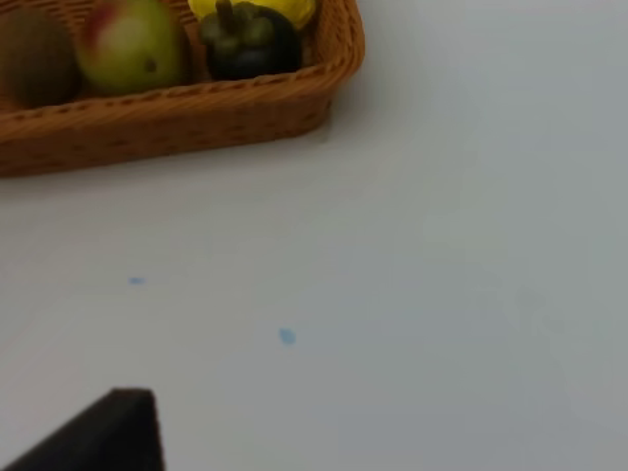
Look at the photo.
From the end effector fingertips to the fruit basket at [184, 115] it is 41 centimetres.
